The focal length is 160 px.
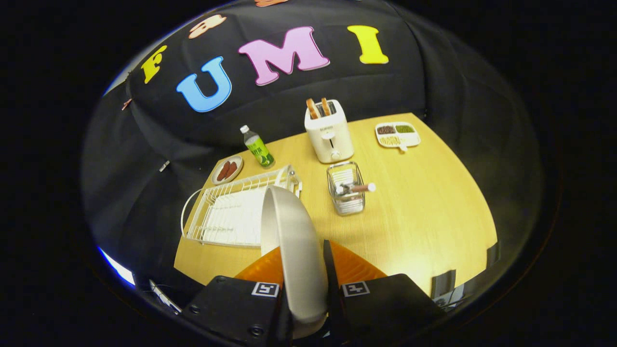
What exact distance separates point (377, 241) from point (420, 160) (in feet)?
0.983

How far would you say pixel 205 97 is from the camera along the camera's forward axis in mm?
547

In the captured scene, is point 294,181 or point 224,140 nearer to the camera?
point 294,181

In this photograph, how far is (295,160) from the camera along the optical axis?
57.6 centimetres

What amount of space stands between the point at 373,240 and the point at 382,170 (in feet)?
0.748

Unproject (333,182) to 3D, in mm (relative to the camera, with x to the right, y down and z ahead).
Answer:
(50, 7, 376)

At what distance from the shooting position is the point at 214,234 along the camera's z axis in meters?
0.431

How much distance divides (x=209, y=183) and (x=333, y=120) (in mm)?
668

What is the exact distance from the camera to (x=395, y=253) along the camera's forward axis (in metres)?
0.257

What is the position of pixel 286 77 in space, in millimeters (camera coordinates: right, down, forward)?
(-116, -518, 549)

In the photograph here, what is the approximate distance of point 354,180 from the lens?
392mm

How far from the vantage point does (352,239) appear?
318 mm

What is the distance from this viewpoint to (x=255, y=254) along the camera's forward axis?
13.95 inches

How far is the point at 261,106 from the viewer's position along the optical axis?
0.650m

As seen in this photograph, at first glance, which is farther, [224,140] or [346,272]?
[224,140]

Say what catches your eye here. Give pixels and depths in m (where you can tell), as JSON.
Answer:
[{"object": "spoon", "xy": [359, 188], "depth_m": 0.288}, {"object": "grey plate", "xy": [294, 241]}, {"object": "desk", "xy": [424, 212], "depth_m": 0.288}]

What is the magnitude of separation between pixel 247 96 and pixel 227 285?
2.586 feet
